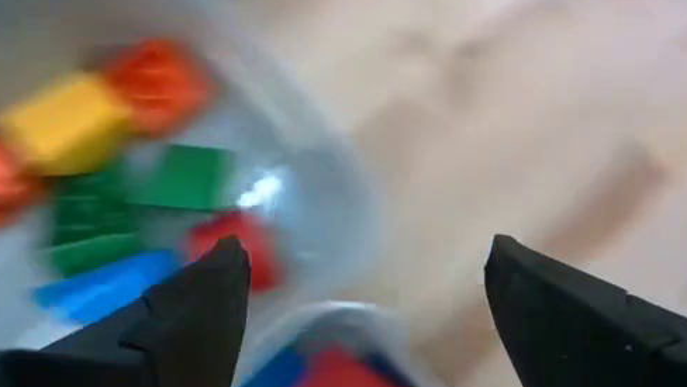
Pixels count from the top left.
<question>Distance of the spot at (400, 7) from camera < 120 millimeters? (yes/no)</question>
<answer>no</answer>
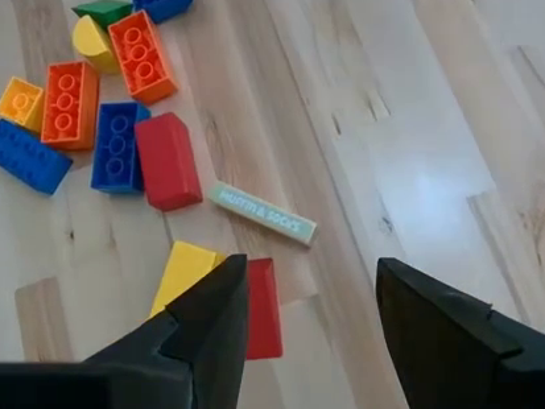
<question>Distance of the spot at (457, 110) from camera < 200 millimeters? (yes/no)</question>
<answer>no</answer>
